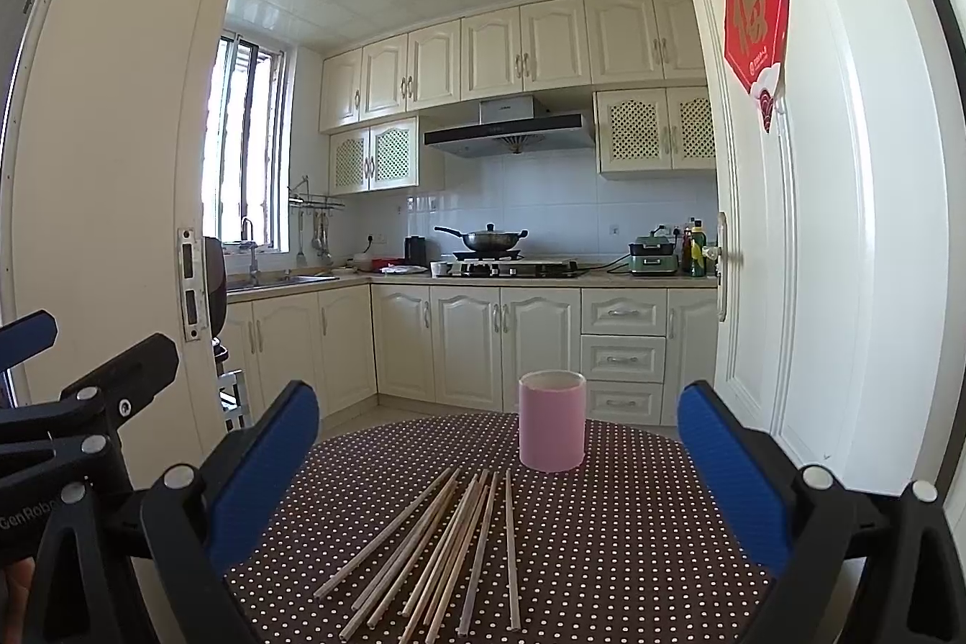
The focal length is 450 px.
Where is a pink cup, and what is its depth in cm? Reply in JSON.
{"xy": [552, 398], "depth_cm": 48.1}
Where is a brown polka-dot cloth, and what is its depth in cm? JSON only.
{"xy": [636, 584], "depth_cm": 26.9}
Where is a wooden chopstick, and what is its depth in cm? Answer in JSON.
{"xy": [428, 490], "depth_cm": 43.6}
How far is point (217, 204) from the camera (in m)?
2.196
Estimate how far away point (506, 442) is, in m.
0.575
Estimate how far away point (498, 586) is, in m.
0.282
